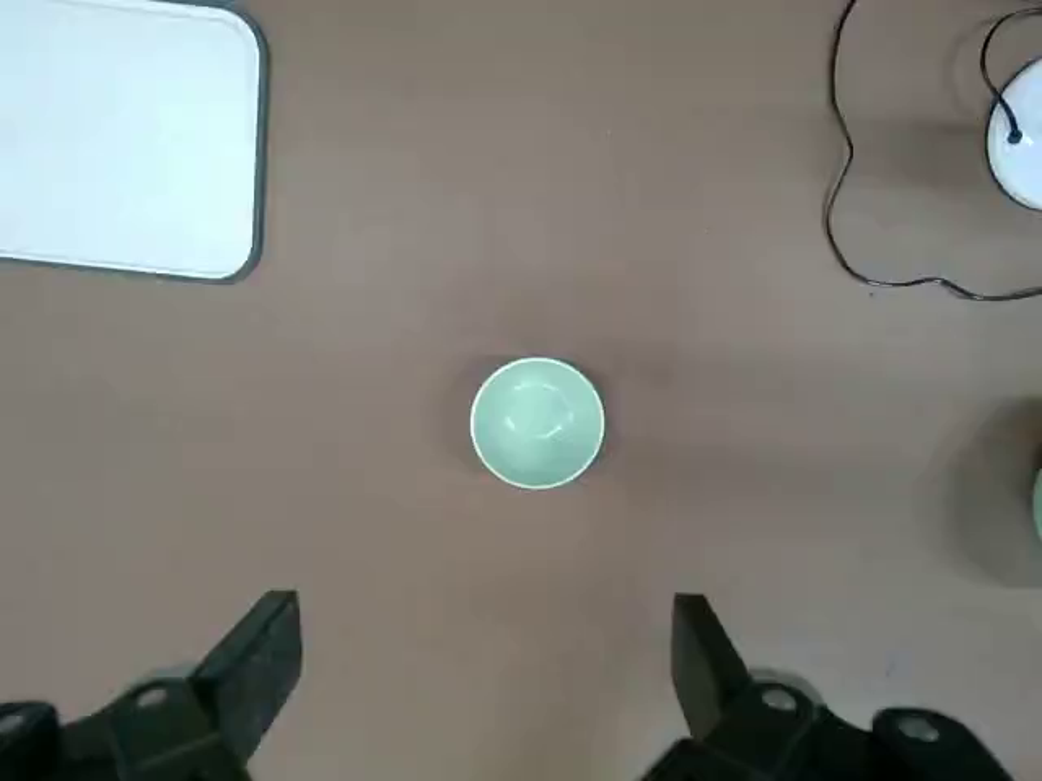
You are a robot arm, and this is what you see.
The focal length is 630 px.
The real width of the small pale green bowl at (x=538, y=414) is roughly 123 millimeters.
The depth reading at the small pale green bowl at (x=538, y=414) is 604 millimeters.
